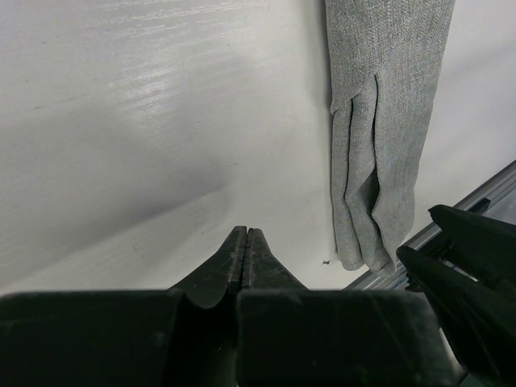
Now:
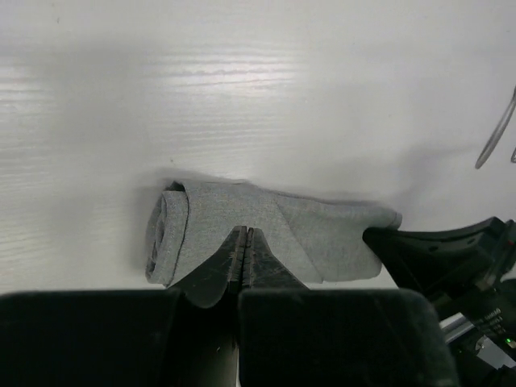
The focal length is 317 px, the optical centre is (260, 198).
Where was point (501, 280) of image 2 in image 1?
out of view
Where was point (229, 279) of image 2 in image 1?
on the gripper
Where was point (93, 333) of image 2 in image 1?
on the gripper
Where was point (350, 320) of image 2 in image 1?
on the gripper
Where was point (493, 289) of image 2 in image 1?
out of view
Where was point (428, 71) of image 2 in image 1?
out of view
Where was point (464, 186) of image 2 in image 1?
out of view
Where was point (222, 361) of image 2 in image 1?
on the gripper
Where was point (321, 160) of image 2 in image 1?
out of view
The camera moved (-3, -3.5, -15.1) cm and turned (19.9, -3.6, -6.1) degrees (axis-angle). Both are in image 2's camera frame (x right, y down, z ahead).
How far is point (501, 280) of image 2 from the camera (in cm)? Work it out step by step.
Match in image 1: out of view, so can't triangulate
Depth by eye ~ 24.1 cm
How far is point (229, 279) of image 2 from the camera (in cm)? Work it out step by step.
Match in image 1: it moves with the camera, so can't triangulate
Depth by eye ~ 8.5 cm
